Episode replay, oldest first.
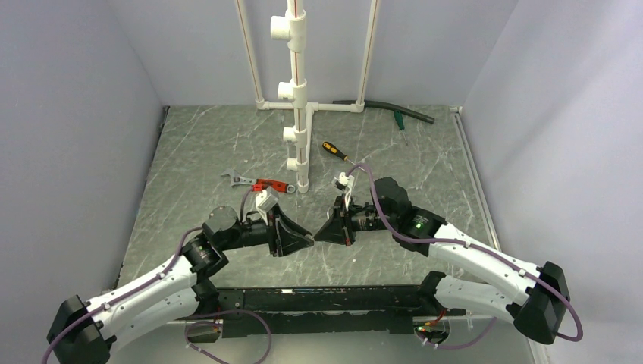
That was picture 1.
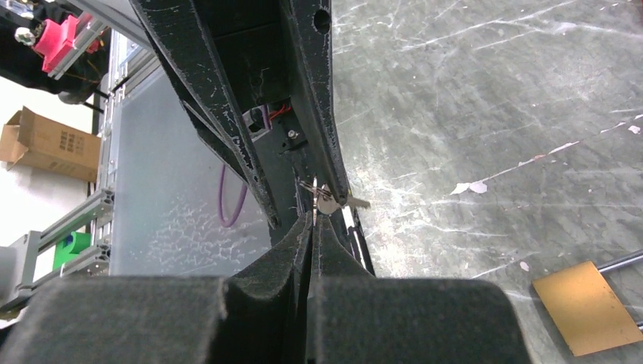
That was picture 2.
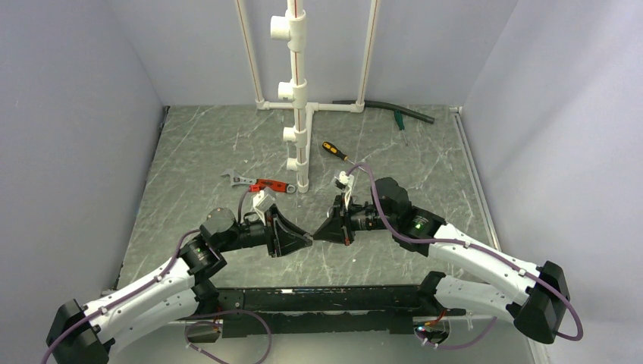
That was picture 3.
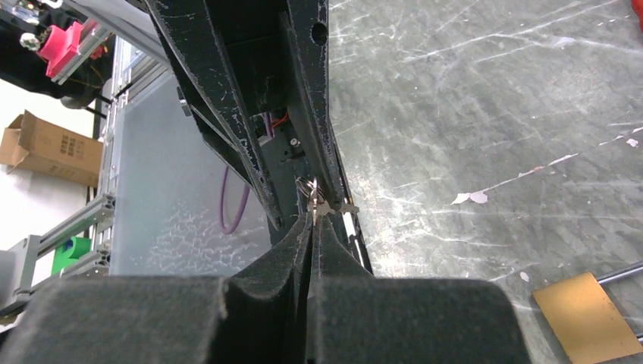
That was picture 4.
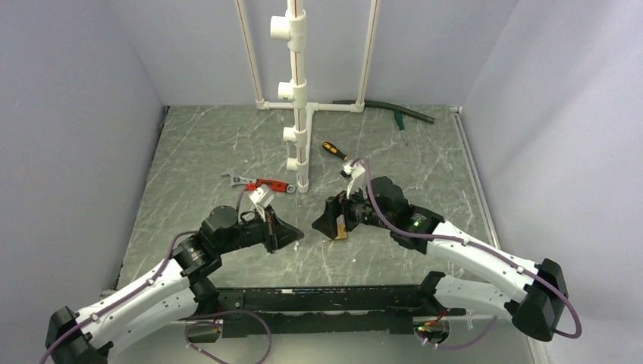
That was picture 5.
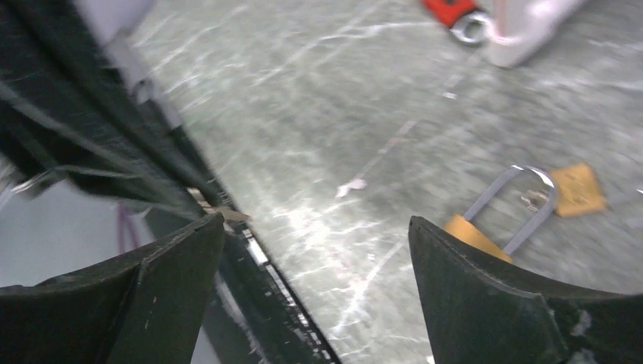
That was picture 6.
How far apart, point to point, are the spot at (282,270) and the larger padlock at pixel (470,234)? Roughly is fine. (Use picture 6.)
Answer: 197 millimetres.
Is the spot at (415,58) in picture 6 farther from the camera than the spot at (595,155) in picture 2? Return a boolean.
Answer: True
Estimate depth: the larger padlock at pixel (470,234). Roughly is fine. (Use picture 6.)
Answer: 275 millimetres.
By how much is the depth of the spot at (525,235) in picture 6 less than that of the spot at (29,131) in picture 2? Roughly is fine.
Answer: 1852 millimetres.
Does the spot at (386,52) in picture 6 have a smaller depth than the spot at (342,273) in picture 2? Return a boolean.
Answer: False
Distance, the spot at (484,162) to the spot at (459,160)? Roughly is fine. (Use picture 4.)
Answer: 23 millimetres.
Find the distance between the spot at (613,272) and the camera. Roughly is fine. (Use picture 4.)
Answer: 252 millimetres.
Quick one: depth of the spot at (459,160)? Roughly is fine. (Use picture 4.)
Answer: 341 millimetres.
